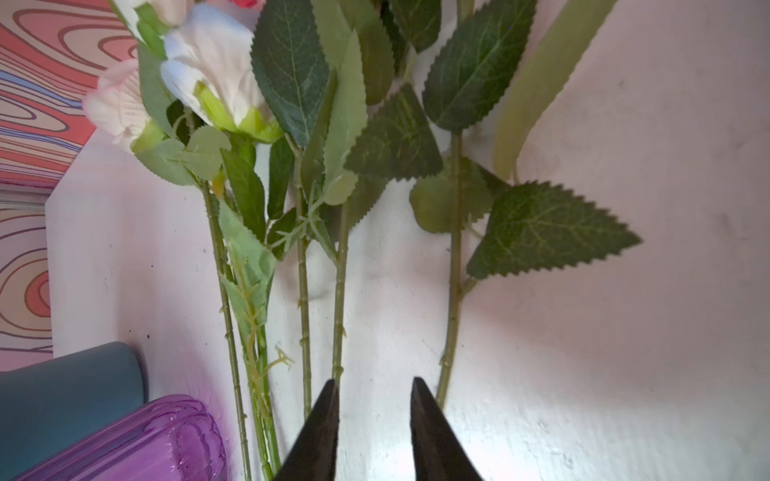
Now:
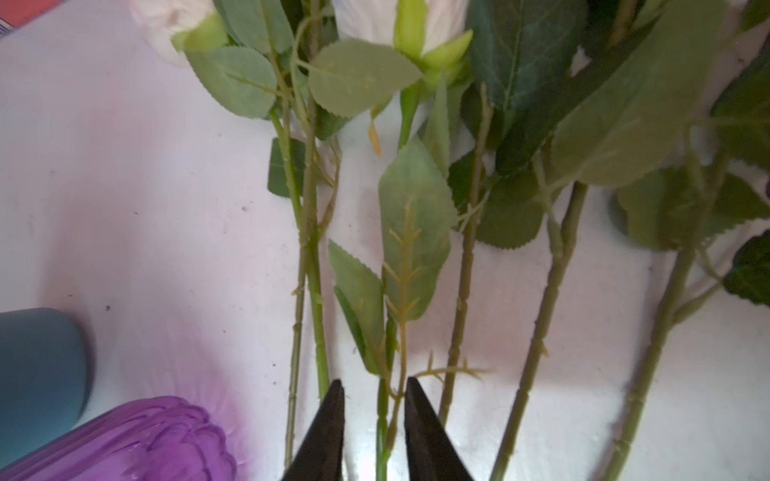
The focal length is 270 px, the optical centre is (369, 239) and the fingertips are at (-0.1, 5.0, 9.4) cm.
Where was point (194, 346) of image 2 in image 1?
[193, 357]
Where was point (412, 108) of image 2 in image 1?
[253, 161]
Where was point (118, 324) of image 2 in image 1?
[154, 347]
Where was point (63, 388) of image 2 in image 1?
[128, 395]
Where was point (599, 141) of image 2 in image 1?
[338, 167]
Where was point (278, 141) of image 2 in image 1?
[204, 198]
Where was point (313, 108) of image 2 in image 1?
[197, 177]
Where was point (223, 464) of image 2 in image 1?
[214, 439]
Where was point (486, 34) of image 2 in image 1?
[274, 99]
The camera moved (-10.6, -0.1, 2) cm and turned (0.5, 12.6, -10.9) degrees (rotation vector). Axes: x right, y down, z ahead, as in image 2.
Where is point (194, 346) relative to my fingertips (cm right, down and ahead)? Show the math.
Same point in image 1: (193, 357)
Lens distortion: small
Corrected for the turn = (193, 357) rotated by (-0.5, -12.6, 10.9) degrees = (66, 336)
Disparity in x = 66 - 194 = -128 px
Pixels from centre = 66 - 369 = -303 px
Depth = (focal length * move right - pixels from centre * move ahead) / disparity = (270 * (-10.6) - (-303) * 2) / (-128) = (-2862 - (-606)) / (-128) = -2256 / (-128) = 17.6 cm
Right of the camera ≈ -11.4 cm
Down from the camera ≈ 6.5 cm
Offset = (right, down, depth) - fingertips = (-11.4, 6.5, 17.6) - (-0.1, 5.0, 9.4) = (-11.3, 1.5, 8.2) cm
If I closed now, would that point be between the fingertips? no
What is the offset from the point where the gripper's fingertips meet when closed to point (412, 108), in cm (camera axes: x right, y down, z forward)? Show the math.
Same point in image 1: (253, 161)
Lens distortion: small
Corrected for the turn = (253, 161) rotated by (-0.5, -12.6, 10.9) degrees = (195, 125)
Disparity in x = 195 - 412 = -217 px
Pixels from centre = 195 - 369 = -174 px
Depth = (focal length * move right - pixels from centre * move ahead) / disparity = (270 * (-10.6) - (-174) * 2) / (-217) = (-2862 - (-348)) / (-217) = -2514 / (-217) = 11.6 cm
Right of the camera ≈ 1.9 cm
Down from the camera ≈ -5.3 cm
Offset = (right, down, depth) - fingertips = (1.9, -5.3, 11.6) - (-0.1, 5.0, 9.4) = (2.0, -10.3, 2.2) cm
If I closed now, would that point be between the fingertips? no
